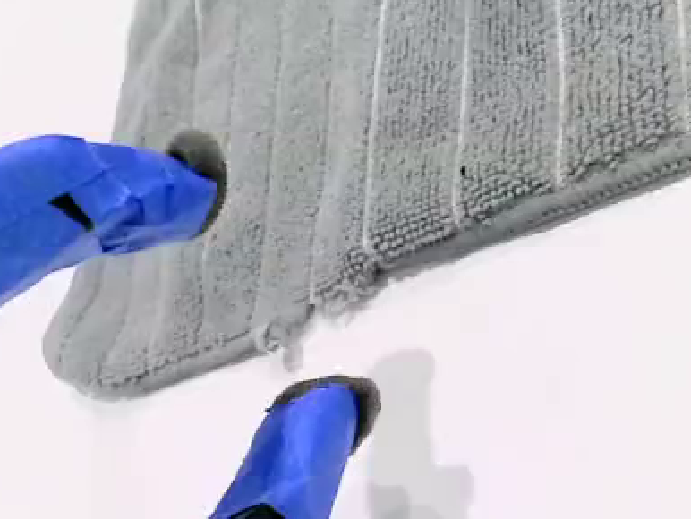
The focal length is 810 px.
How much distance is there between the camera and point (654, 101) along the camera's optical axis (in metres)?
0.14

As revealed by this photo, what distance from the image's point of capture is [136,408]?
25.1 centimetres

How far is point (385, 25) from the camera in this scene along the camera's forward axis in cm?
20.9

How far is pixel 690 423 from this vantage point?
0.12m

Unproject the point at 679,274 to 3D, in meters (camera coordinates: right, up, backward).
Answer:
(0.054, -0.002, -0.128)

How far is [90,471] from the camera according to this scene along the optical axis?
0.26 meters

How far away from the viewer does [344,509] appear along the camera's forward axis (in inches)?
6.69

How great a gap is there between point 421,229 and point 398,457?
0.156 feet

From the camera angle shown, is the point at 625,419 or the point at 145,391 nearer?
the point at 625,419

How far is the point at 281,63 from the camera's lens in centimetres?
24.9

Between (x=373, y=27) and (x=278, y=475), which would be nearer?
(x=278, y=475)

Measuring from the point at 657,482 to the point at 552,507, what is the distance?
2.0 cm

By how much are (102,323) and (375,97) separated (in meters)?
0.14

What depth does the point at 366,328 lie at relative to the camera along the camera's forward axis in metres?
0.18

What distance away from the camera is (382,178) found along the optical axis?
18.7 cm

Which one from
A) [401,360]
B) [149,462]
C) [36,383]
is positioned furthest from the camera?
[36,383]

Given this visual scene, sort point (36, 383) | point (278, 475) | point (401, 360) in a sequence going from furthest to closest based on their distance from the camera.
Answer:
point (36, 383)
point (401, 360)
point (278, 475)

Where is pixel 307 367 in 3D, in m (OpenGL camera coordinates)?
(-0.009, -0.026, -0.193)

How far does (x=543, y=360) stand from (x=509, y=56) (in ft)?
0.22

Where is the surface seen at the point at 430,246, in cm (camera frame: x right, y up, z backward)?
(1.8, 0.3, -17.0)

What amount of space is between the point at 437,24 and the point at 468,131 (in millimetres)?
36

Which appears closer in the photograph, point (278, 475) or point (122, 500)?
point (278, 475)

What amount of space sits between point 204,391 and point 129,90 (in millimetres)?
170
